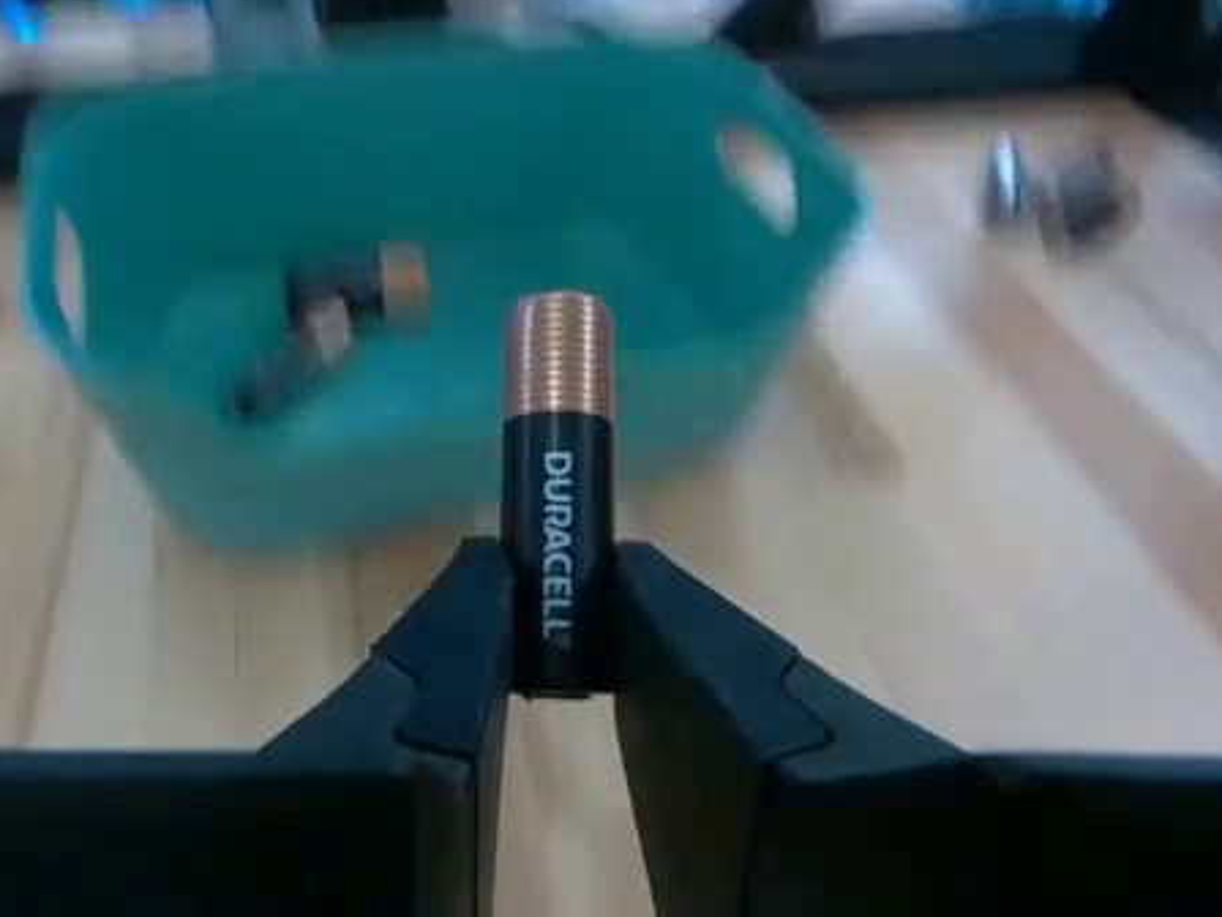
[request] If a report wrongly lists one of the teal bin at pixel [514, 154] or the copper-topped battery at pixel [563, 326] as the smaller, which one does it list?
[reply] the teal bin
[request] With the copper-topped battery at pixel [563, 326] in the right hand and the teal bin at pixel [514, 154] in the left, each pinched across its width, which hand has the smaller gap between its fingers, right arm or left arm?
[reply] right arm
